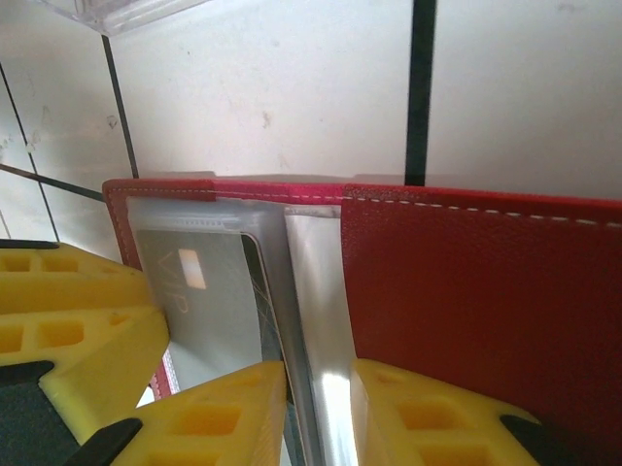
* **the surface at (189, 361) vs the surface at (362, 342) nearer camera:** the surface at (362, 342)
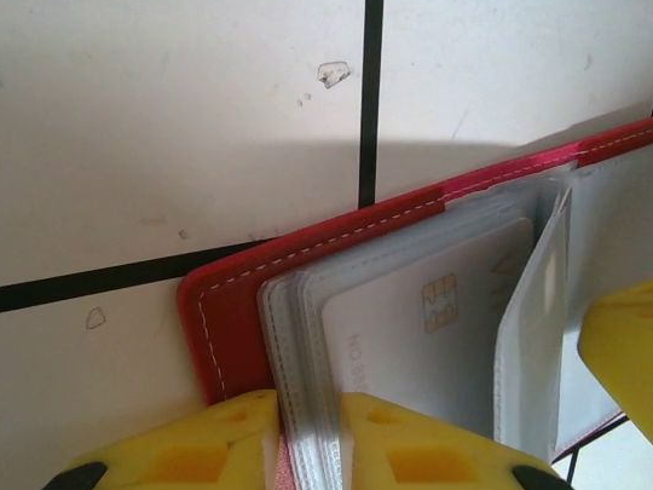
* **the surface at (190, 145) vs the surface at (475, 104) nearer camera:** the surface at (190, 145)
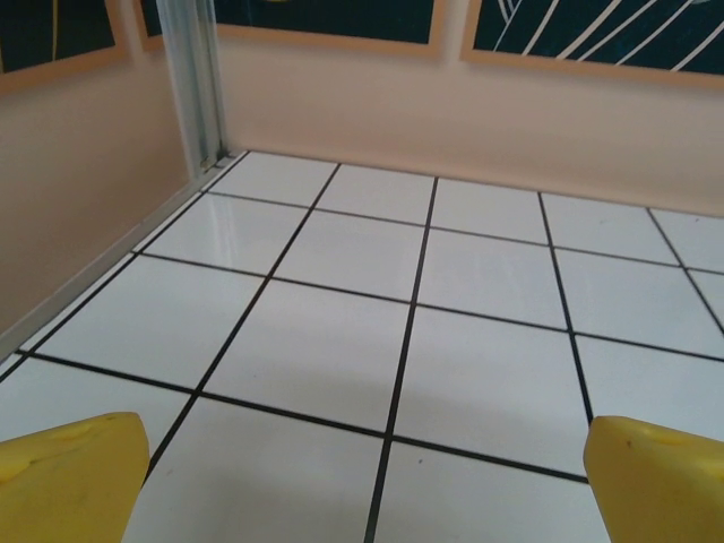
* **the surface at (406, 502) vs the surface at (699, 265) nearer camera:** the surface at (406, 502)
